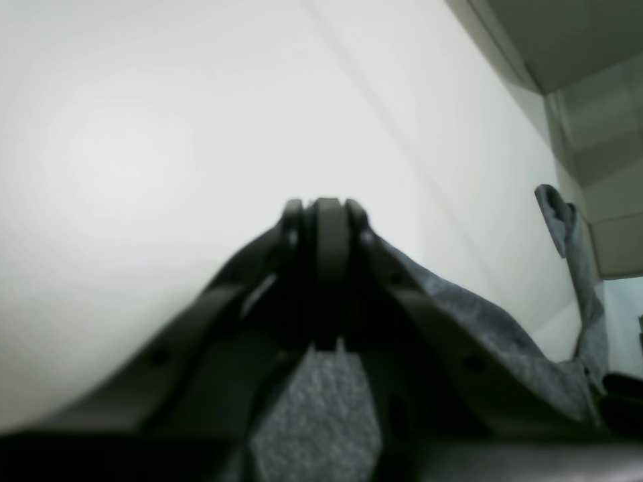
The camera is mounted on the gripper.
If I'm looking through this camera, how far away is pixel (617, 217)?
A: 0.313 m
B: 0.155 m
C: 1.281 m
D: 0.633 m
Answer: D: 0.633 m
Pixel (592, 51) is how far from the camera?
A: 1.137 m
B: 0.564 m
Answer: B: 0.564 m
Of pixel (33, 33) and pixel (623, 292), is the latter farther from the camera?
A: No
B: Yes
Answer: B: Yes
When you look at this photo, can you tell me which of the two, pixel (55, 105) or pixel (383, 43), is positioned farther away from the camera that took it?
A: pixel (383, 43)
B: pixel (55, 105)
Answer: A: pixel (383, 43)
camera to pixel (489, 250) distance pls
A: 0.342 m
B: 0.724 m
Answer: A: 0.342 m
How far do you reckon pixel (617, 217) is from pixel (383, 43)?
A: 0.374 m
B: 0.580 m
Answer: B: 0.580 m
